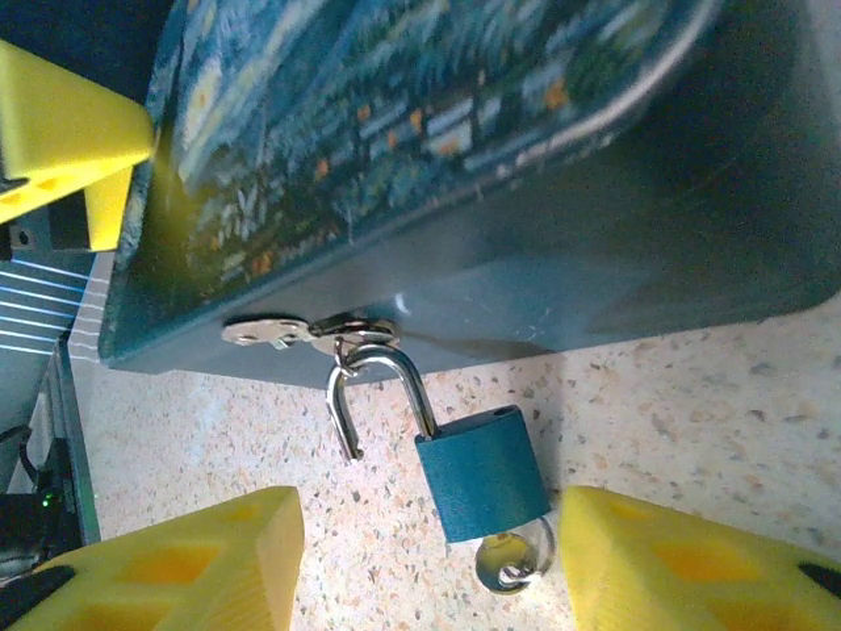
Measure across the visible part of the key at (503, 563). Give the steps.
Actual size ≈ 1.8 cm
Opposite edges: (477, 573), (552, 546)
Size in pixels = √((552 - 477)² + (573 - 546)²) = 80 px
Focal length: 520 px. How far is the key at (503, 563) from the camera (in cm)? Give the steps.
Depth = focal length · actual size / size in pixels = 520 · 1.8 / 80 = 11.7 cm
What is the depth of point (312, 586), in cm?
17.4
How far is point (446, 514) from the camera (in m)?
0.11
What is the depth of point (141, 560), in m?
0.07
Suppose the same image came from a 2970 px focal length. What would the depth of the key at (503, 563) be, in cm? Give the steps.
Depth = focal length · actual size / size in pixels = 2970 · 1.8 / 80 = 66.8 cm
